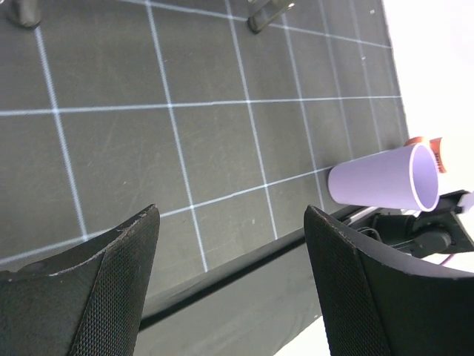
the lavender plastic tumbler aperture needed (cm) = 7.3
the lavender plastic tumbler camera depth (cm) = 35.3
